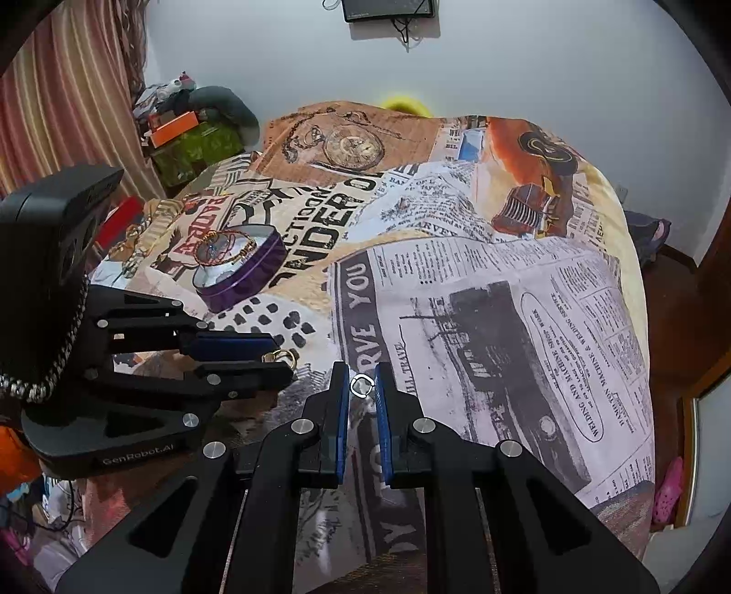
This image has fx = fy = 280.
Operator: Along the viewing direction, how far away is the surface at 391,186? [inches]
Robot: 13.7in
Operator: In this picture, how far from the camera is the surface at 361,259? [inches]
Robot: 8.7in
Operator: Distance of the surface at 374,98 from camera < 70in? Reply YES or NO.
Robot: YES
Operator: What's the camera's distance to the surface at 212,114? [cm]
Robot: 118.7cm
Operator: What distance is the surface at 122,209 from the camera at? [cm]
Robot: 87.6cm
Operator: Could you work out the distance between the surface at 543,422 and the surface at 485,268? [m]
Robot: 0.135m
